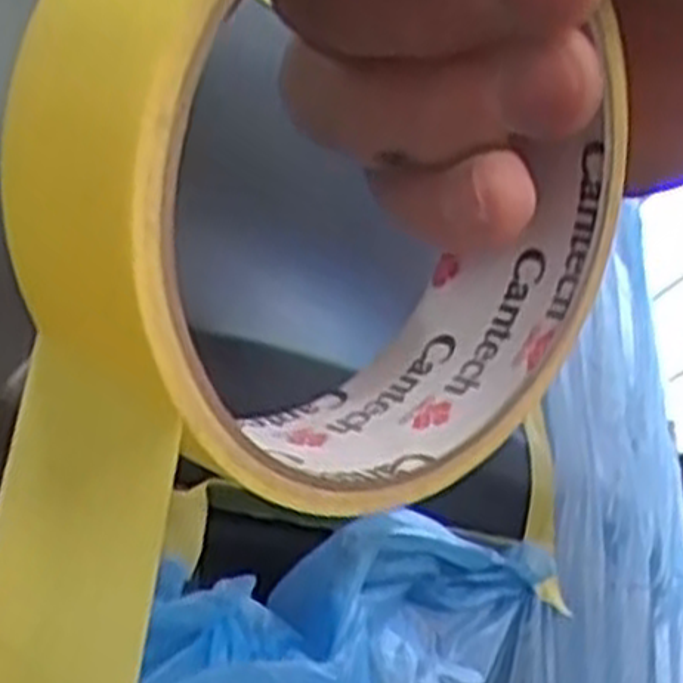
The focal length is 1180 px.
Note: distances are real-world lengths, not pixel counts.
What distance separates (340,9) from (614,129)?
0.045 metres

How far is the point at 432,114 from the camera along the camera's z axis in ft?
0.565

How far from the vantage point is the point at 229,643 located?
0.560 ft

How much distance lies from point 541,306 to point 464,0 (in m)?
0.050

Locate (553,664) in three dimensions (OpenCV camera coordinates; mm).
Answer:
(56, 85, 302)

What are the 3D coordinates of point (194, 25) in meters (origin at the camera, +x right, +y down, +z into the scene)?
(-0.015, -0.033, 0.129)

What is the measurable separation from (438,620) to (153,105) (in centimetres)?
16.6

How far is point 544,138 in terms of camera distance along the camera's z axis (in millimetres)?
172

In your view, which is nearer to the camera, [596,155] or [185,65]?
[185,65]

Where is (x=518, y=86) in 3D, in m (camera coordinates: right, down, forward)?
(0.025, -0.035, 0.168)

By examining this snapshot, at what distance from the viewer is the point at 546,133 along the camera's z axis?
172 millimetres

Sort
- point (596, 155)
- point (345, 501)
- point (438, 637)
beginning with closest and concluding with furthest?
point (345, 501) < point (596, 155) < point (438, 637)

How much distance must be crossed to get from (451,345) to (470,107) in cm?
4.1

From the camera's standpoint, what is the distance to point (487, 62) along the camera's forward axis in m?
0.166

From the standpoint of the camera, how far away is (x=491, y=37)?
0.537 ft

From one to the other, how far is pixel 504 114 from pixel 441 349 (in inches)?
1.66

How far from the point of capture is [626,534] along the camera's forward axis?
0.392 m

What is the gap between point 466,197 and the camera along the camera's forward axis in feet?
0.559

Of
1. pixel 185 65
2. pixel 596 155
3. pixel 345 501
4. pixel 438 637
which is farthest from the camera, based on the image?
pixel 438 637

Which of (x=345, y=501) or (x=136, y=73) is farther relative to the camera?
(x=345, y=501)

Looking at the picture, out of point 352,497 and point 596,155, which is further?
point 596,155

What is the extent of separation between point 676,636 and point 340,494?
1.259ft

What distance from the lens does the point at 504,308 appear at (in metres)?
0.192
